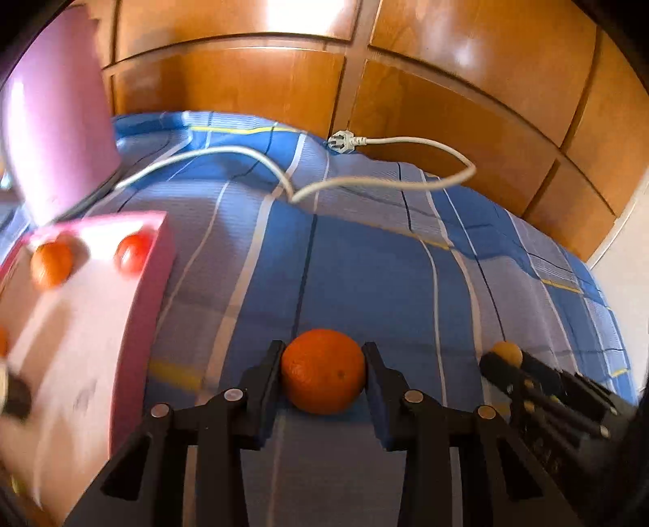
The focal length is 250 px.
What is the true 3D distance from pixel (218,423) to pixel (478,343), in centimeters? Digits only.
18.1
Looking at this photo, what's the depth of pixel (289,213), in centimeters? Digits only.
18.0
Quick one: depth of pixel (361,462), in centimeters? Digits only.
9.8
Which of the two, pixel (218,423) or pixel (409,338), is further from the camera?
pixel (409,338)
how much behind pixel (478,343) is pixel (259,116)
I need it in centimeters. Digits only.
11.9
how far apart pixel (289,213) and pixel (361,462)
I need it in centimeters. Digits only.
16.8
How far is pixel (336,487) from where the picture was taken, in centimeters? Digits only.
8.8
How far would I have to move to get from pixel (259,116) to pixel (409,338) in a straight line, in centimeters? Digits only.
32.6
